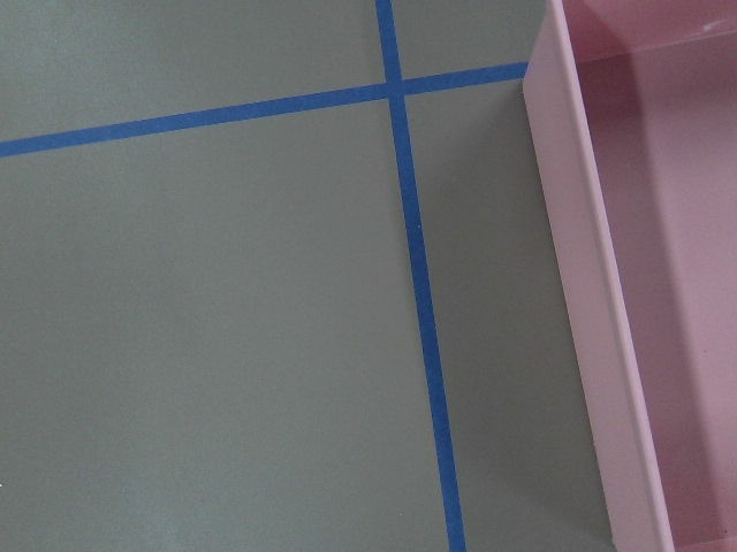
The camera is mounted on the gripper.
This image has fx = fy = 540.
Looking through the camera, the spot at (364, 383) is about 34 cm away.
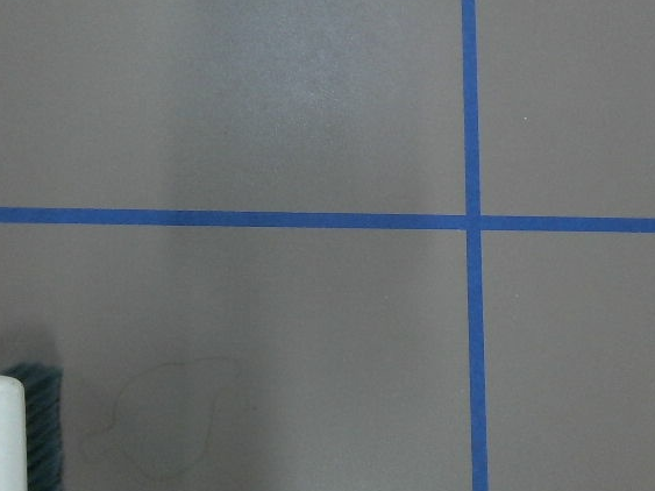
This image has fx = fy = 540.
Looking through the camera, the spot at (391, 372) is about 34 cm away.
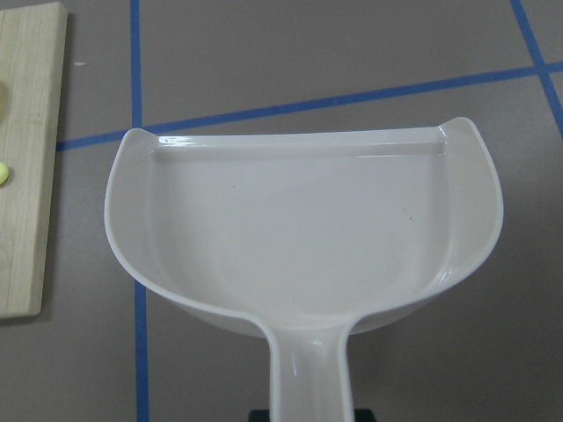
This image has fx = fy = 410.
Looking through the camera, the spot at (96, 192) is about 39 cm away.
